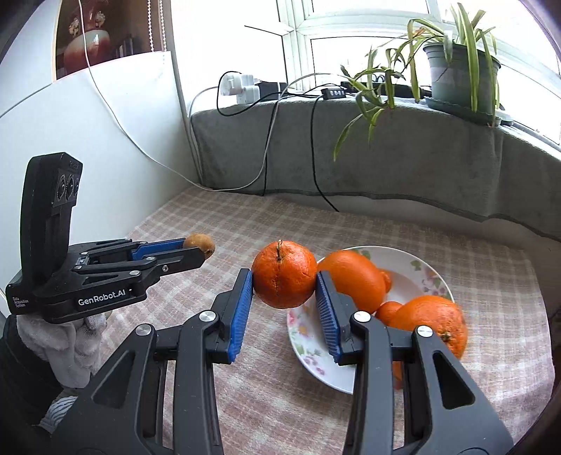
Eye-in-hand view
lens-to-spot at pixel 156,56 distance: 338 millimetres
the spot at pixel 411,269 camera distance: 221 millimetres
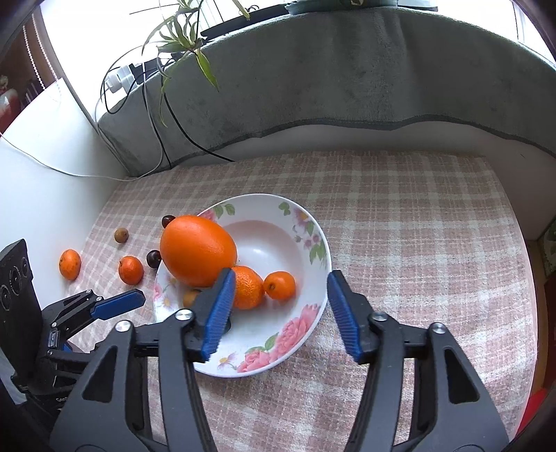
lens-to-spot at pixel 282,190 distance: 269 millimetres
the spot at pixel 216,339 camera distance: 76 millimetres
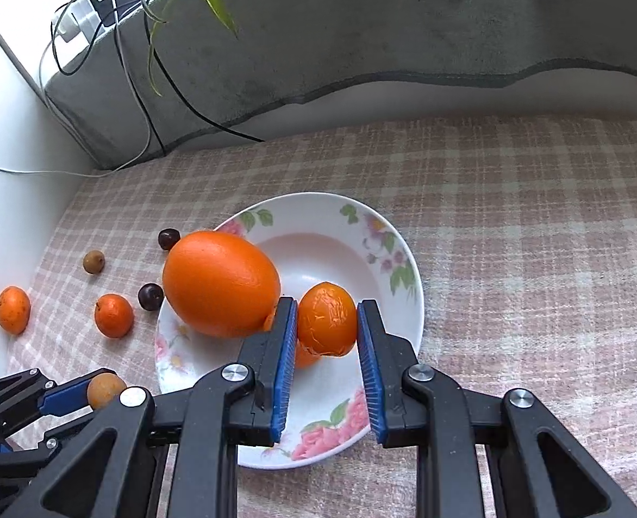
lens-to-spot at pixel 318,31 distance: 239 millimetres
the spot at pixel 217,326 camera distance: 188 millimetres
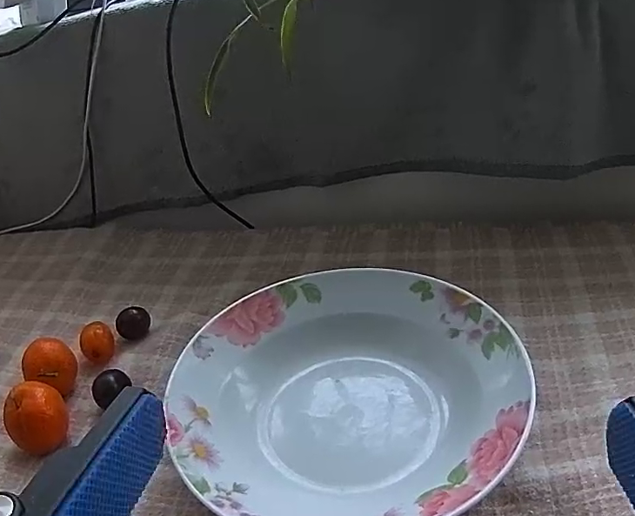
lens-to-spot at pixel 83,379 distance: 317 millimetres
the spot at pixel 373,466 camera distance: 238 millimetres
